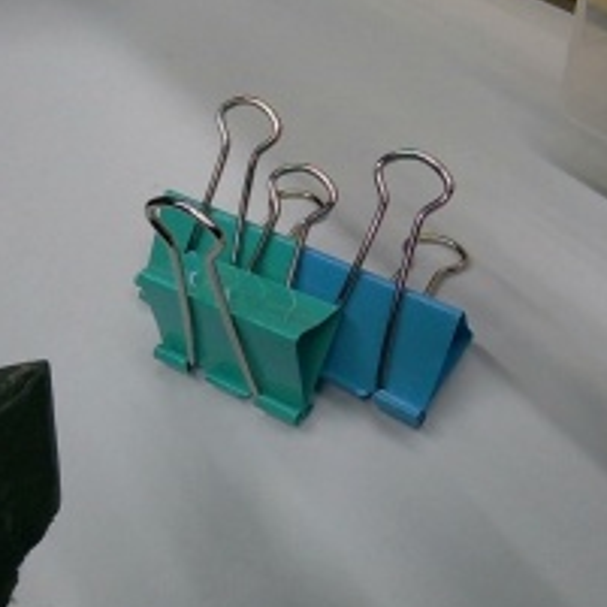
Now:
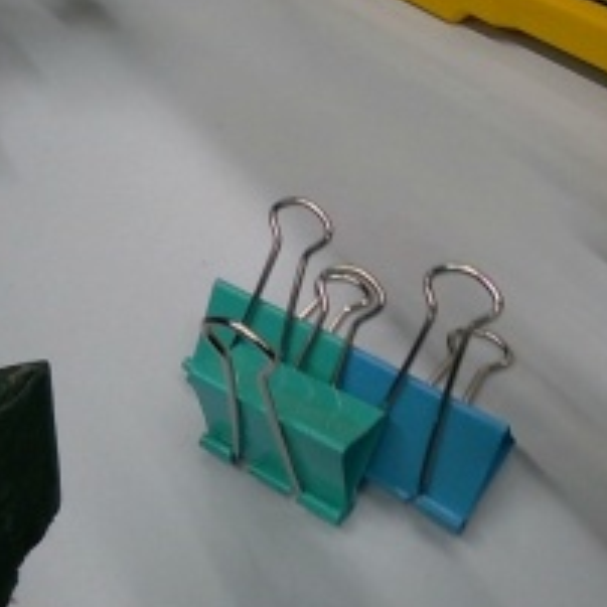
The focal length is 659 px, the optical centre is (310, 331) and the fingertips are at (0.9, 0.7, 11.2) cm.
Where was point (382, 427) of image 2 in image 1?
[337, 322]
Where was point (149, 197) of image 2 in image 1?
[95, 123]
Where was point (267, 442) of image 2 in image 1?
[222, 346]
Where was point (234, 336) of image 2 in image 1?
[186, 232]
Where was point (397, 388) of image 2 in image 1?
[351, 283]
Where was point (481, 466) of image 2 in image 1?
[438, 357]
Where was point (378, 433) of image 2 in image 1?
[334, 328]
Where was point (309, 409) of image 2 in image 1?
[263, 305]
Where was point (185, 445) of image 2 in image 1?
[139, 358]
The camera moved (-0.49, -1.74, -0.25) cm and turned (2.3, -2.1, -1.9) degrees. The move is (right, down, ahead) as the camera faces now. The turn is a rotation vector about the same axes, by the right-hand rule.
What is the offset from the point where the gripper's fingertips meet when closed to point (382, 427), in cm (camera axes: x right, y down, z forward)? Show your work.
Same point in image 1: (337, 322)
Lens distortion: small
Corrected for the turn = (337, 322) rotated by (-2.3, 2.1, 1.9) degrees = (361, 350)
Shift in y = 350 - 427 = -77 px
Pixels from centre = 350 - 331 = 19 px
Depth = (focal length · move down - pixels from centre · move ahead) / shift = (659 · (-1.74) - 19 · (-0.25)) / (-77) = (-1146.66 - (-4.75)) / (-77) = -1141.91 / (-77) = 14.8 cm
Right of the camera = (x - centre x) · depth / focal length = (382 - 310) · 14.8 / 659 = 1.6 cm
Down from the camera = (y - centre y) · depth / focal length = (427 - 331) · 14.8 / 659 = 2.2 cm
From the fingertips = (right, down, depth) - fingertips = (1.6, 2.2, 14.8) - (0.9, 0.7, 11.2) = (0.7, 1.5, 3.6) cm
Between the fingers? no
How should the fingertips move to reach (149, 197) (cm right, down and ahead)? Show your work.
Same point in image 1: (95, 123)
Lens distortion: small
Corrected for the turn = (95, 123) rotated by (-2.3, 2.1, 1.9) degrees = (130, 147)
Shift in y = 147 - 197 = -50 px
Pixels from centre = 147 - 331 = -184 px
Depth = (focal length · move down - pixels from centre · move ahead) / shift = (659 · (-1.74) - (-184) · (-0.25)) / (-50) = (-1146.66 - 46) / (-50) = -1192.66 / (-50) = 23.9 cm
Right of the camera = (x - centre x) · depth / focal length = (149 - 310) · 23.9 / 659 = -5.8 cm
Down from the camera = (y - centre y) · depth / focal length = (197 - 331) · 23.9 / 659 = -4.9 cm
From the fingertips = (right, down, depth) - fingertips = (-5.8, -4.9, 23.9) - (0.9, 0.7, 11.2) = (-6.7, -5.6, 12.7) cm
Between the fingers? no
